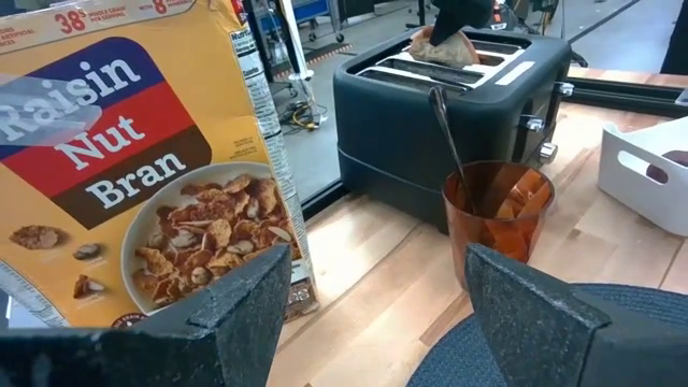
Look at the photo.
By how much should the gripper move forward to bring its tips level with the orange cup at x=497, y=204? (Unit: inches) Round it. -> 9
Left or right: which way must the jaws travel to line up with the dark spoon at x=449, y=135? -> right
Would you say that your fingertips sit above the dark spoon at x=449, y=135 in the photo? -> no
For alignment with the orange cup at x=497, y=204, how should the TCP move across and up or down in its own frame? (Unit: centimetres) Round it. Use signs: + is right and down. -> +14, +7
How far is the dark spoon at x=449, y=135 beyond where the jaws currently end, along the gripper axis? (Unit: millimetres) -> 229
